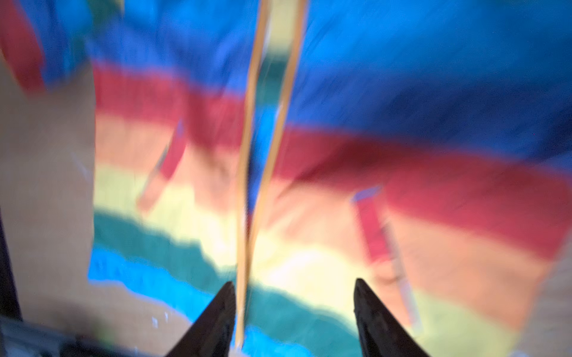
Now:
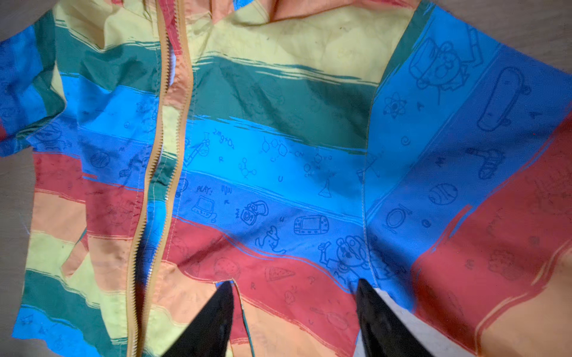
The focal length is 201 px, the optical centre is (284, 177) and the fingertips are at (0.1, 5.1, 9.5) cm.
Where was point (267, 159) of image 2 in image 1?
[433, 29]
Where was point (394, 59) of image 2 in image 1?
out of view
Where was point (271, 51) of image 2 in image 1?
out of view
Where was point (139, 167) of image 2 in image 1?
[240, 63]
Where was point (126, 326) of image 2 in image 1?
[236, 253]
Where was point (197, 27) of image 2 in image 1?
out of view
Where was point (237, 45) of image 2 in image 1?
out of view
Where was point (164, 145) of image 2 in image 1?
[273, 31]
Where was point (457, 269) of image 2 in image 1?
out of view
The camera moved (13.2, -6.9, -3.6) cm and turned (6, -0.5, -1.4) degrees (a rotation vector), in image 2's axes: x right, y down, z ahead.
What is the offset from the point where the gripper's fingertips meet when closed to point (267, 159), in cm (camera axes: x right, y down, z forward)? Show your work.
Match in image 1: (433, 29)
Lens distortion: small
With the camera's turn undone = (433, 29) rotated by (-6, 0.5, 1.4) degrees = (429, 62)
Parallax in x = 429 − 267 = 162 px
Pixels from centre = 429 − 284 = 145 px
Depth = (focal length × move right − pixels from centre × move ahead) / parallax = (201 × 13.2 − 145 × (-3.6)) / 162 = (2653.2 − (-522)) / 162 = 3175.2 / 162 = 19.6 cm
Right of the camera ≈ -1.7 cm
Down from the camera ≈ -1.6 cm
From the fingertips = (right, down, depth) − fingertips = (-1.7, -1.6, 19.6) − (0.1, 5.1, 9.5) = (-1.8, -6.7, 10.1) cm
If I closed now, would that point be between the fingertips? no
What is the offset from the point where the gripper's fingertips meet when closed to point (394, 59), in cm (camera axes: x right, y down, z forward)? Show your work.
Match in image 1: out of view, so can't triangulate
Estimated depth ≈ 16.1 cm
Right of the camera ≈ 8.9 cm
Down from the camera ≈ -8.9 cm
From the fingertips = (right, down, depth) − fingertips = (8.9, -8.9, 16.1) − (0.1, 5.1, 9.5) = (8.8, -14.0, 6.6) cm
If I closed now, would that point be between the fingertips? no
